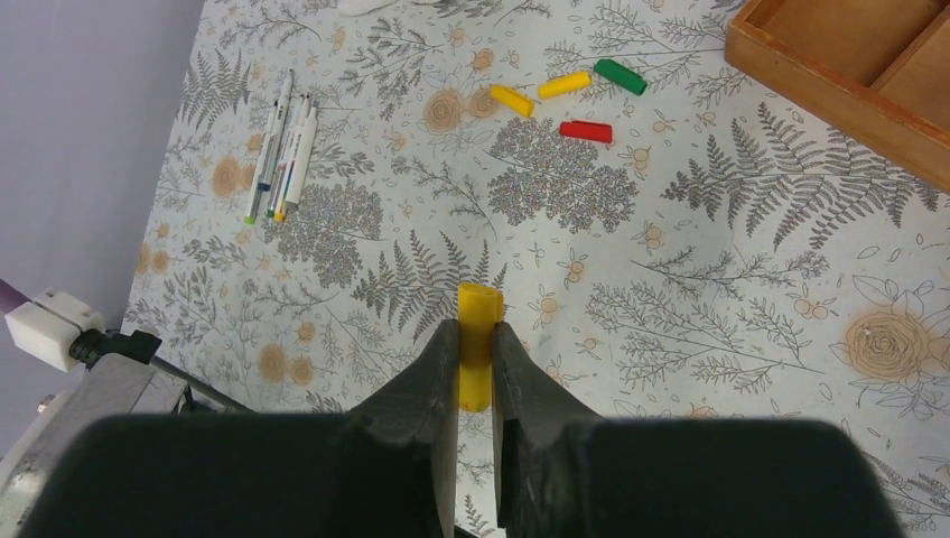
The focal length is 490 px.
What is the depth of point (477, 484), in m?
0.394
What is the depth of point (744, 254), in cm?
32.9
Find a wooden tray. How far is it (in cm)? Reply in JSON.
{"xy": [849, 55], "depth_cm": 31.1}
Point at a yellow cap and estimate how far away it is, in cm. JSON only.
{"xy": [480, 297], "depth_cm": 14.0}
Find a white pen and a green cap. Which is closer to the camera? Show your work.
White pen: pixel (298, 178), depth ≈ 49.0 cm
Green cap: pixel (608, 67), depth ≈ 36.9 cm
Comparison: 36.9 < 49.0
Closer to the camera: green cap
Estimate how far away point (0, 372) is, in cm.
55.0
